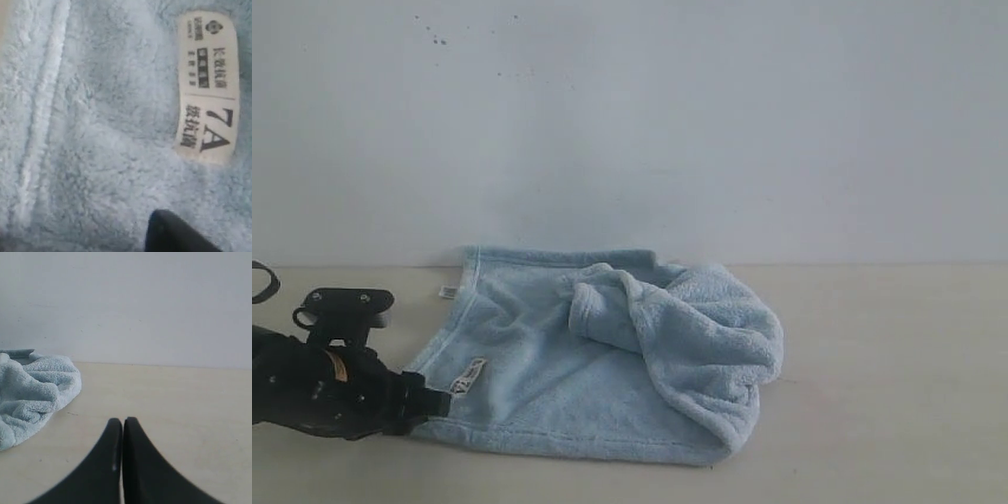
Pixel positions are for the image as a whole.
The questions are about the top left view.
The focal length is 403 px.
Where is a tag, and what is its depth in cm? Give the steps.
Location: (206, 89)
Opposite edges: (179, 86), (238, 88)
Apparent span = sqrt((238 - 179)^2 + (88 - 86)^2) = 59 px
True span ≈ 2.1 cm
Depth = focal length * true span / apparent span = 403 * 2.1 / 59 = 14.3 cm
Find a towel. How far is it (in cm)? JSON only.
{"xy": [119, 179], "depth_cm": 13.0}
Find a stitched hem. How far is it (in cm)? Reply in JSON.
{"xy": [46, 97], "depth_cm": 13.8}
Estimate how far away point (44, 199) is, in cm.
12.7
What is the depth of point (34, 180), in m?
0.129
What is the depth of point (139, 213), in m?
0.128
